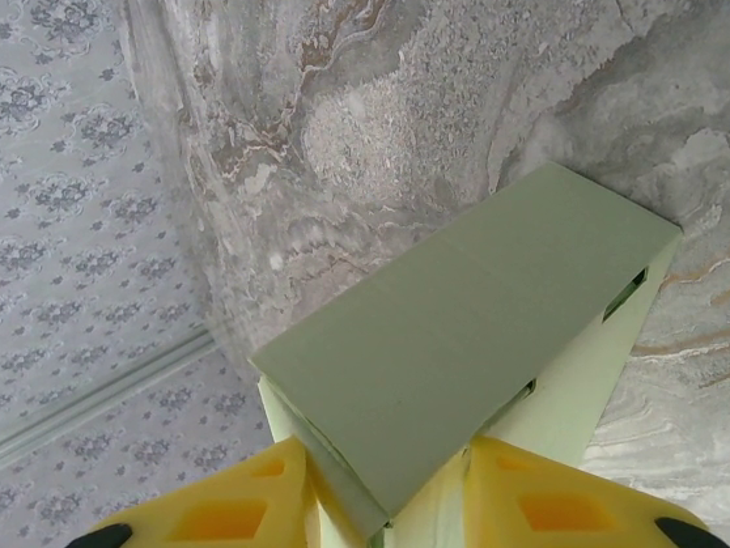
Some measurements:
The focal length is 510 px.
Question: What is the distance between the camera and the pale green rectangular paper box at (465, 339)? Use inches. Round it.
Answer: 4 inches

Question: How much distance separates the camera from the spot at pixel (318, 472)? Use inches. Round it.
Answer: 3 inches

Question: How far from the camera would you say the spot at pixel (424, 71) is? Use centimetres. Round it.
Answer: 17 centimetres

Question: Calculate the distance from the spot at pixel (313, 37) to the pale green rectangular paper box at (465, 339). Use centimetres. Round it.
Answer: 17 centimetres

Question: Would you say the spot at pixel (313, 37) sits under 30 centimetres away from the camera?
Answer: yes

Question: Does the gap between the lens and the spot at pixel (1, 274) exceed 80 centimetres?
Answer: no

